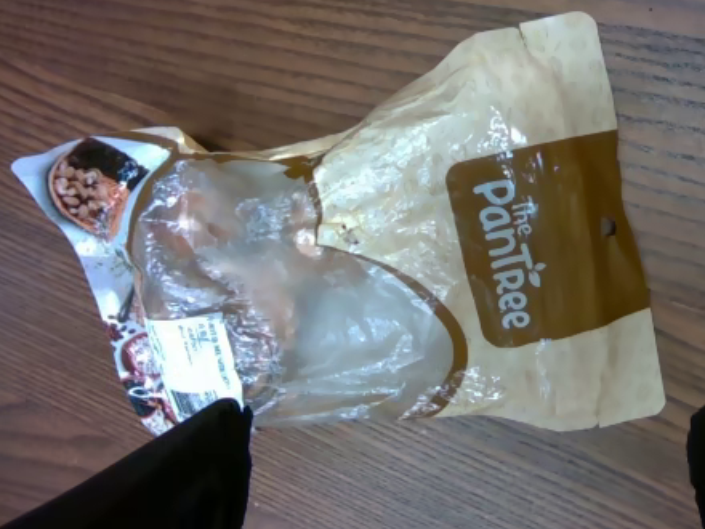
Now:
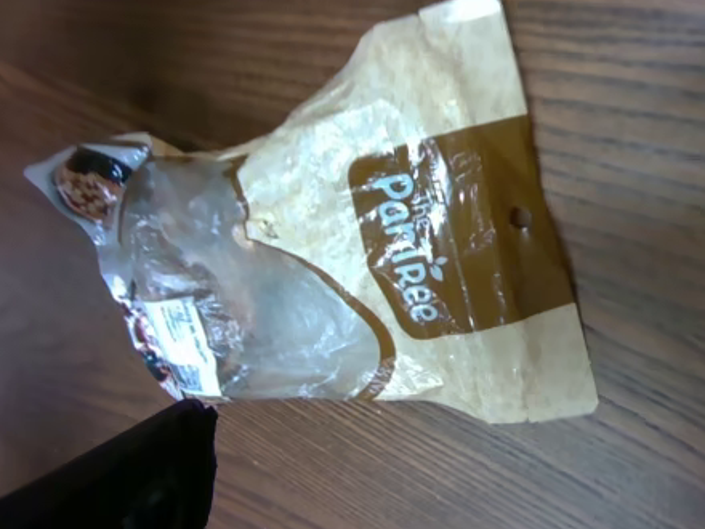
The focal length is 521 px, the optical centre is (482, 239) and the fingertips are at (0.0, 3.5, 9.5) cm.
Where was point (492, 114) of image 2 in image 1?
[591, 127]
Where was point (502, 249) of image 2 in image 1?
[595, 256]
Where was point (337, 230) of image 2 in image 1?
[431, 235]
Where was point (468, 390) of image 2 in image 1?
[544, 398]
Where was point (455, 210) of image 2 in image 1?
[556, 218]
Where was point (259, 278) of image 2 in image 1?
[318, 289]
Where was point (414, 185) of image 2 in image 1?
[515, 191]
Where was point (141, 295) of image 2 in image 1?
[144, 314]
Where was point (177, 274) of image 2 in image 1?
[203, 288]
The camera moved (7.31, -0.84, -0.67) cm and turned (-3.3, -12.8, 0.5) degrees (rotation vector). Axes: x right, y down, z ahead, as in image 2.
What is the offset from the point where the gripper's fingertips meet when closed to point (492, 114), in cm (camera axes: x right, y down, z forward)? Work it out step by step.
Same point in image 1: (591, 127)
Lens distortion: small
With the camera's turn undone = (591, 127) rotated by (3.3, 12.8, -0.5) degrees = (722, 83)
Disparity in x = 722 - 492 = 230 px
Pixels from centre = 722 - 482 = 240 px
Depth = (focal length * move right - pixels from centre * move ahead) / disparity = (521 * 7.31 - 240 * (-0.67)) / 230 = (3808.51 - (-160.8)) / 230 = 3969.31 / 230 = 17.3 cm
Right of the camera = (x - centre x) * depth / focal length = (492 - 482) * 17.3 / 521 = 0.3 cm
Down from the camera = (y - centre y) * depth / focal length = (114 - 239) * 17.3 / 521 = -4.2 cm
From the fingertips = (right, down, depth) - fingertips = (0.3, -4.2, 17.3) - (0.0, 3.5, 9.5) = (0.3, -7.7, 7.8) cm
Between the fingers? no
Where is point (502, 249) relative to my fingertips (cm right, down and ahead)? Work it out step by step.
Same point in image 1: (595, 256)
Lens distortion: small
With the camera's turn undone = (595, 256) rotated by (3.3, 12.8, -0.5) degrees = (725, 224)
Disparity in x = 725 - 502 = 223 px
Pixels from centre = 725 - 482 = 243 px
Depth = (focal length * move right - pixels from centre * move ahead) / disparity = (521 * 7.31 - 243 * (-0.67)) / 223 = (3808.51 - (-162.81)) / 223 = 3971.32 / 223 = 17.8 cm
Right of the camera = (x - centre x) * depth / focal length = (502 - 482) * 17.8 / 521 = 0.7 cm
Down from the camera = (y - centre y) * depth / focal length = (249 - 239) * 17.8 / 521 = 0.3 cm
From the fingertips = (right, down, depth) - fingertips = (0.7, 0.3, 17.8) - (0.0, 3.5, 9.5) = (0.7, -3.2, 8.3) cm
Between the fingers? no
